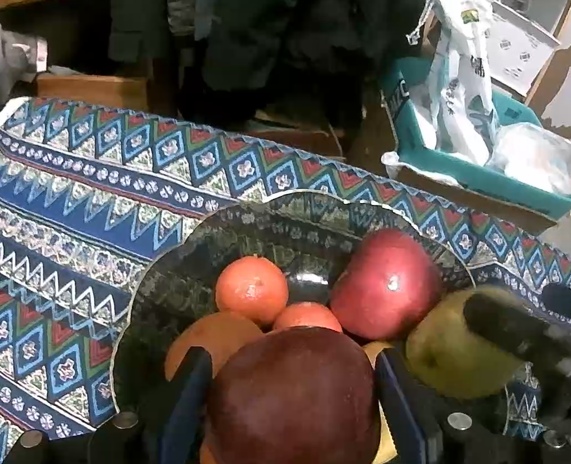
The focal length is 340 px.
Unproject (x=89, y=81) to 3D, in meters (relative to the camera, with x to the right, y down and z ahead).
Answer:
(-0.425, -0.338, 0.607)

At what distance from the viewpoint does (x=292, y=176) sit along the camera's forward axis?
0.971 feet

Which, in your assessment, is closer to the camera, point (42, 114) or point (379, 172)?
point (42, 114)

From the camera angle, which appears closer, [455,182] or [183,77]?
[455,182]

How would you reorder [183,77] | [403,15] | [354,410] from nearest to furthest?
[354,410] → [403,15] → [183,77]

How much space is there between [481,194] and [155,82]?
63.7 cm

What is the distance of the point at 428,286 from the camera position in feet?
0.62

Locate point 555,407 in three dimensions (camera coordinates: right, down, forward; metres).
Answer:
(0.072, 0.044, 0.060)

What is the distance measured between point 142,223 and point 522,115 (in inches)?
29.18

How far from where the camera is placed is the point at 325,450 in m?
0.08

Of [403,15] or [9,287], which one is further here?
[403,15]

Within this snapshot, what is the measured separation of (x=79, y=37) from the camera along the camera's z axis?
2.045ft

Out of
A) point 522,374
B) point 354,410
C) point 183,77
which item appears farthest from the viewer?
point 183,77

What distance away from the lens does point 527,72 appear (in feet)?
1.77

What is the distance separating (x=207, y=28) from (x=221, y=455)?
1.591 ft

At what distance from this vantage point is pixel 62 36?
611 millimetres

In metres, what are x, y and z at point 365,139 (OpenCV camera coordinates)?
(0.140, -0.164, 0.580)

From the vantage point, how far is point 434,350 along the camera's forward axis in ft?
0.51

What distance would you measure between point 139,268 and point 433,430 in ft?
0.76

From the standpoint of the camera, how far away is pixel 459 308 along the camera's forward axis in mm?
155

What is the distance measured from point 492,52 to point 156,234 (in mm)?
700

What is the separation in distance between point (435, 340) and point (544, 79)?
1744 millimetres

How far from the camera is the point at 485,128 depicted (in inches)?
17.94
